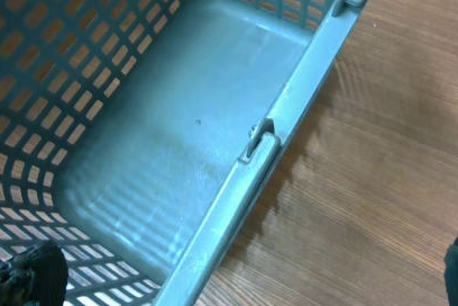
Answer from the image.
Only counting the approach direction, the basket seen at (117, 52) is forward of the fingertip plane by 374mm.
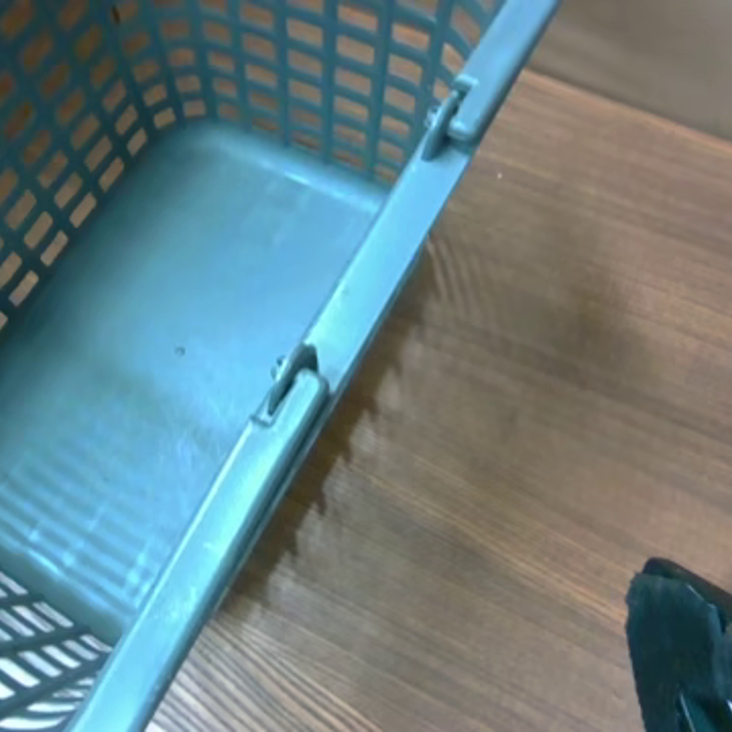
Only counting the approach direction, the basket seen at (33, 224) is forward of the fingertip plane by 377mm.
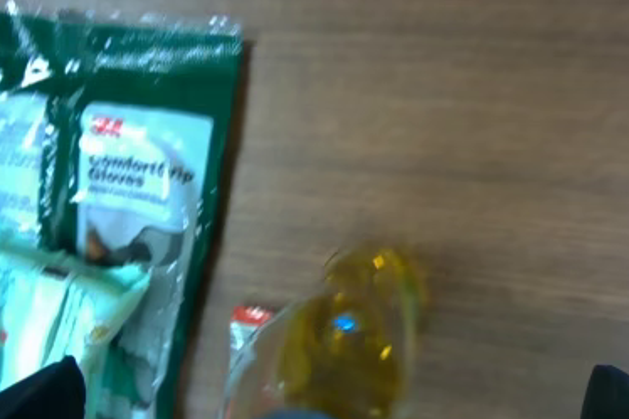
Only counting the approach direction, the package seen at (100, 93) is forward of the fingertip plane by 173mm.
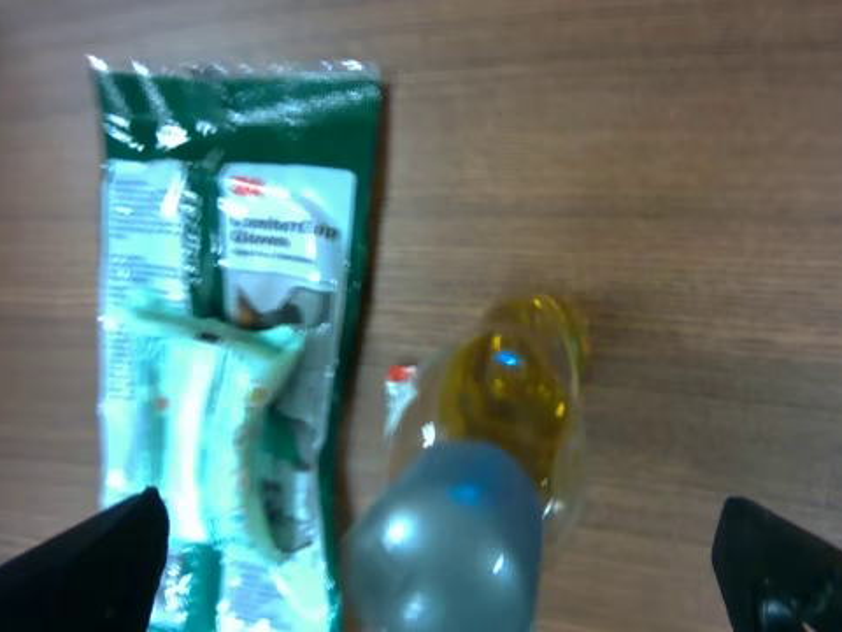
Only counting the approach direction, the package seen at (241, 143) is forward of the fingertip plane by 187mm.
